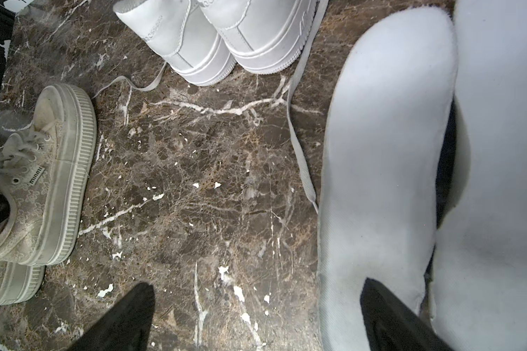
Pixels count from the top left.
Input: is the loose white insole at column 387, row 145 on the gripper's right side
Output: yes
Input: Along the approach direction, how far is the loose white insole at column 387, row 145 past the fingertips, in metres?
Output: 0.10
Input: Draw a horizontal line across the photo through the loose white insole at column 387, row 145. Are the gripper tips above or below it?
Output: below
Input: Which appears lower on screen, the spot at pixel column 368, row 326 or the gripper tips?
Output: the spot at pixel column 368, row 326
